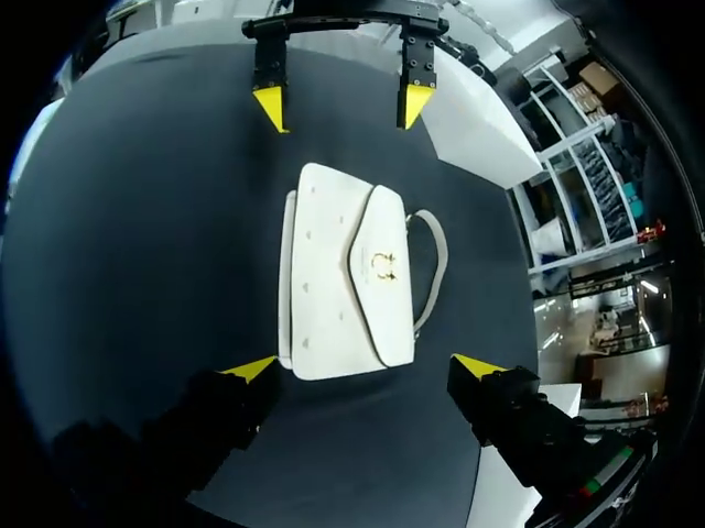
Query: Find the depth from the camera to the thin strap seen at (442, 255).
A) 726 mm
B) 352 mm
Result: B
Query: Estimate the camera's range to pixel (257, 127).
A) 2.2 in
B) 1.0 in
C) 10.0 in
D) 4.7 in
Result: C
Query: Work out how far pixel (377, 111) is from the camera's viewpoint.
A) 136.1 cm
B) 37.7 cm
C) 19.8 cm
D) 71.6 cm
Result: B
